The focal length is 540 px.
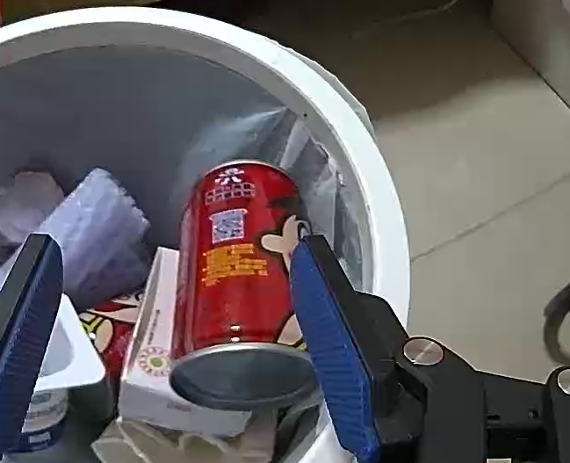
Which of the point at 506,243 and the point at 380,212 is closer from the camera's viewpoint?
the point at 380,212

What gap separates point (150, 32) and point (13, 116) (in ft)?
0.266

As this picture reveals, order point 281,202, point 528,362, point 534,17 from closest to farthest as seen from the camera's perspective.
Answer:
point 281,202
point 528,362
point 534,17

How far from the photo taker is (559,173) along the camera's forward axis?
2.623 feet

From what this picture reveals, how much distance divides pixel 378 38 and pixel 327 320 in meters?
0.902

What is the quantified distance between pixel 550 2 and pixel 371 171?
817mm

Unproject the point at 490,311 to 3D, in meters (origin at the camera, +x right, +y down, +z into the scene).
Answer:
(0.278, 0.116, 0.690)

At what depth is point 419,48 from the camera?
91.2 cm

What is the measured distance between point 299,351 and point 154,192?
14.0cm

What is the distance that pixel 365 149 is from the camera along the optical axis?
0.185 meters

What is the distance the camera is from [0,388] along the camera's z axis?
72 millimetres

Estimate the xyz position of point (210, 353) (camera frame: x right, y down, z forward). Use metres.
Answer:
(-0.021, 0.037, 0.159)

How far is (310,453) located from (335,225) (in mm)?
89

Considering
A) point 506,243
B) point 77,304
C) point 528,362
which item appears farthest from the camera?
point 506,243

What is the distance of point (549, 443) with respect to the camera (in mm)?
71

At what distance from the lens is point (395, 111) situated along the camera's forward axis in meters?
0.845

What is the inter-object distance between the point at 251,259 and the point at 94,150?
127mm

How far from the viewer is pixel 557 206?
0.768 metres

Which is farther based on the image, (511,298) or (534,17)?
(534,17)

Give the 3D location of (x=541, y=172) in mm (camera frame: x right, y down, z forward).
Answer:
(415, -72, 800)

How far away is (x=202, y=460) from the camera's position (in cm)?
21.3

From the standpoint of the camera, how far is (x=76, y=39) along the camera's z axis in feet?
0.720

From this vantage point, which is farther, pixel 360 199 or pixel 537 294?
pixel 537 294
